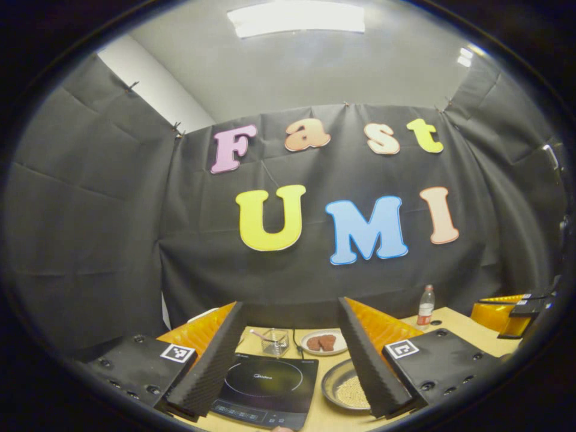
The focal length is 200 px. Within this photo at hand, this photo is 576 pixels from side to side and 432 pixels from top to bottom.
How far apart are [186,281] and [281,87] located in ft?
9.122

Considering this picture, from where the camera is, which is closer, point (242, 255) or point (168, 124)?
point (242, 255)

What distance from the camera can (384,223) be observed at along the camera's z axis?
0.834 meters

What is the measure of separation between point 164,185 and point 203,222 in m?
0.442

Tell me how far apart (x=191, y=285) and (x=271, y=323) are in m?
0.498

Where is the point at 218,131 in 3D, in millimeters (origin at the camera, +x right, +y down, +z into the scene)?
(-493, -694, 1193)

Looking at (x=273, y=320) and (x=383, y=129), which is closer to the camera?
(x=273, y=320)

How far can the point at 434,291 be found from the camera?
2.254ft

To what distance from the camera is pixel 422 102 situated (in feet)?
5.887

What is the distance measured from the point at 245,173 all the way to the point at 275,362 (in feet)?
3.312

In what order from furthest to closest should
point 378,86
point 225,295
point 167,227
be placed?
point 378,86
point 167,227
point 225,295

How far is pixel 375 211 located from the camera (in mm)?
858

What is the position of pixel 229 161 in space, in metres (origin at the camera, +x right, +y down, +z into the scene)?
(-0.352, -0.378, 1.081)

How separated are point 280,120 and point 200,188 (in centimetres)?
70.9

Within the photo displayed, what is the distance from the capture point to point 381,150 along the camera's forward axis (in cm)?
93.1

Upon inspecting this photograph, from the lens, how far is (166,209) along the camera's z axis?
3.349 ft

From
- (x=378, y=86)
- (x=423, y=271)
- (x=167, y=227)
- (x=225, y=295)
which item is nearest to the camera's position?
(x=423, y=271)

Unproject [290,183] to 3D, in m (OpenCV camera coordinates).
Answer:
(0.011, -0.190, 0.970)

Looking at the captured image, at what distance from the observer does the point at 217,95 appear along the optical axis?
2.198 metres

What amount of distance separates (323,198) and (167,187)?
3.223 feet

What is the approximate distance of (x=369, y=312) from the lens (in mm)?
110

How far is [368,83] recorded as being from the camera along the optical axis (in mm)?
1827
